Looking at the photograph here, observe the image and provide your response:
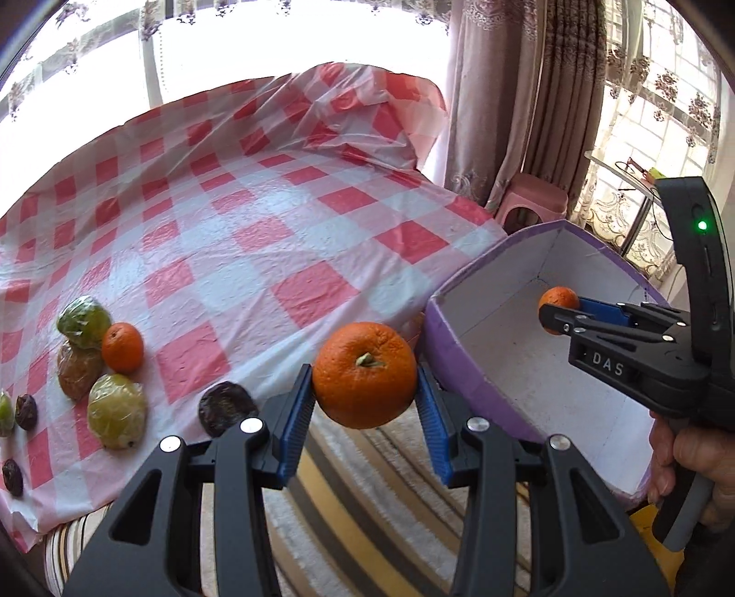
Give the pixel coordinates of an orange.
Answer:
[365,373]

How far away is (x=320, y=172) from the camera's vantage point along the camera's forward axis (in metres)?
0.396

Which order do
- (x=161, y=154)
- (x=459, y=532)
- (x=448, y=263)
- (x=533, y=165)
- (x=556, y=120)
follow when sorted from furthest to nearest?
(x=533, y=165) → (x=556, y=120) → (x=161, y=154) → (x=448, y=263) → (x=459, y=532)

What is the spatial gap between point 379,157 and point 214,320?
322mm

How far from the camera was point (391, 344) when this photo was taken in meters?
0.107

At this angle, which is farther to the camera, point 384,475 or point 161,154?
point 161,154

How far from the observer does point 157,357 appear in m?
0.177

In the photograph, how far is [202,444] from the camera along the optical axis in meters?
0.072

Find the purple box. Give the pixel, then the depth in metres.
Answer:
[441, 363], 0.208 metres

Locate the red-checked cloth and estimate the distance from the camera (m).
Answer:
(257, 239), 0.275 m

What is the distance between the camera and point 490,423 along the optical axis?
0.251 feet

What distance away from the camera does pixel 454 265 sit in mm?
249

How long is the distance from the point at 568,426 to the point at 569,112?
145.7 cm

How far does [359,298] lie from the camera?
220 mm

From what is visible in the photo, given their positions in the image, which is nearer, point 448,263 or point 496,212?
point 448,263

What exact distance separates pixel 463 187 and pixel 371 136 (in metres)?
0.812

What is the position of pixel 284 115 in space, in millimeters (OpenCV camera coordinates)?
(-161, -370, 455)

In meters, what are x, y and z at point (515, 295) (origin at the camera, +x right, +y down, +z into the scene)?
(0.221, -0.010, 0.379)

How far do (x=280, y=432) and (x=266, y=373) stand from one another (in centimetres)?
10.5

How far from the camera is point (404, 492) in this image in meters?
0.114

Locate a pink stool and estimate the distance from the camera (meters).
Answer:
(533, 202), 0.954 meters

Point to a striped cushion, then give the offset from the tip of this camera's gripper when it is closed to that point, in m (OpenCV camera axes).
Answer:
(359, 505), offset (-0.003, 0.060, -0.023)
